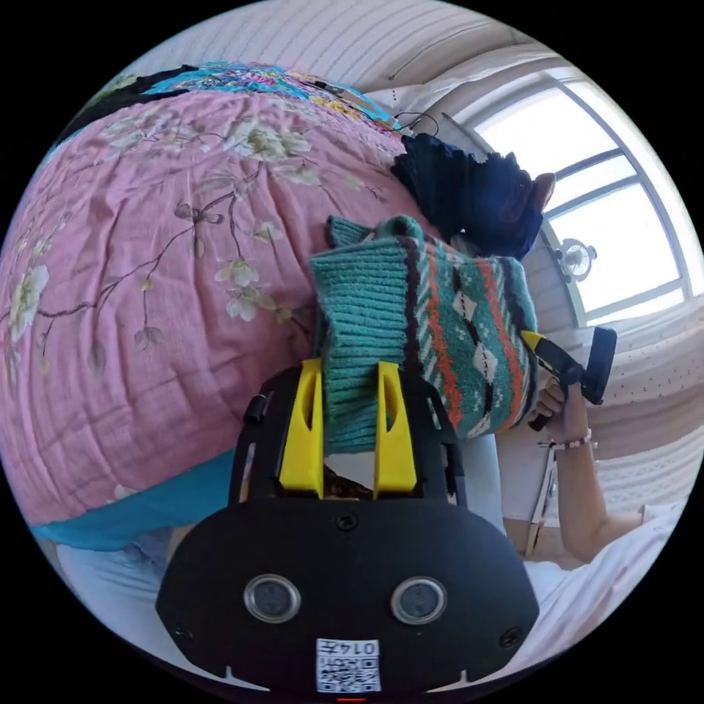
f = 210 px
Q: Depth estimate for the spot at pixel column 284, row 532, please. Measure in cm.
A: Approximately 4.1 cm
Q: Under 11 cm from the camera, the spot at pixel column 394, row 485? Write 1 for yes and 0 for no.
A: 1
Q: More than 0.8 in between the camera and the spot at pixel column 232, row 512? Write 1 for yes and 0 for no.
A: 1
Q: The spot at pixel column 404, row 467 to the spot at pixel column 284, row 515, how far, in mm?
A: Approximately 42 mm
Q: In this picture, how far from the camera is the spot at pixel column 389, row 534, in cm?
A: Approximately 4.2 cm
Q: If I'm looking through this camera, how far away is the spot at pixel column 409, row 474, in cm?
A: Approximately 6.3 cm
